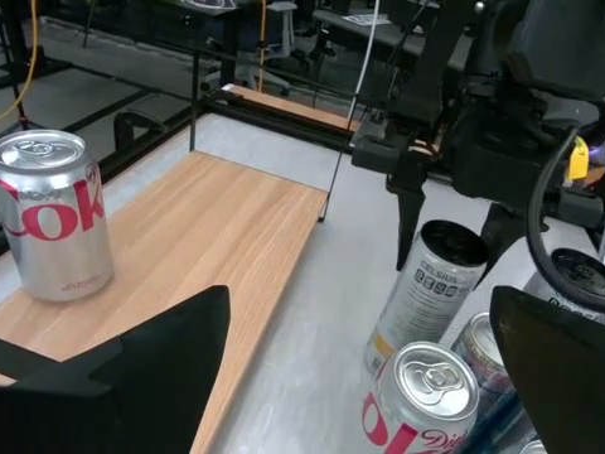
How far into the scene is the spot at pixel (111, 372), counting from the camera?
1) 13.2 cm
2) 2.9 cm
3) 6.2 cm
Answer:
3
Say how far the spot at pixel (548, 325) is from the spot at pixel (111, 372).
1) 17.8 cm
2) 8.1 cm
3) 12.0 cm
4) 5.4 cm
Answer:
2
Any idea how far the spot at pixel (206, 266) is from the spot at pixel (550, 423)?
1) 72.7 cm
2) 34.1 cm
3) 16.0 cm
Answer:
2
Is the spot at pixel (548, 325) further away from the camera than the spot at pixel (339, 188)?
1) Yes
2) No
Answer:
2
Does the spot at pixel (86, 433) fall at a range of less than 4 cm from the camera?
1) No
2) Yes
Answer:
1
is the spot at pixel (550, 423) nearer to camera compared to the spot at pixel (155, 67)
1) No
2) Yes
Answer:
2
For this image, determine the depth of the spot at pixel (206, 266).
1) 132.1 cm
2) 39.1 cm
3) 71.9 cm
4) 21.3 cm
Answer:
2
